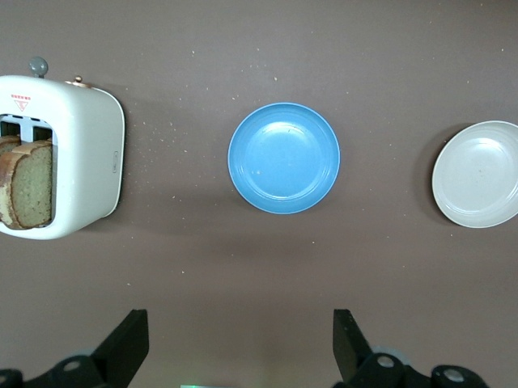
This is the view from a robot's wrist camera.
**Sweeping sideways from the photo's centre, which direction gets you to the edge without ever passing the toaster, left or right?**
right

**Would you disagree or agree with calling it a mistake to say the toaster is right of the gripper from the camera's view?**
agree

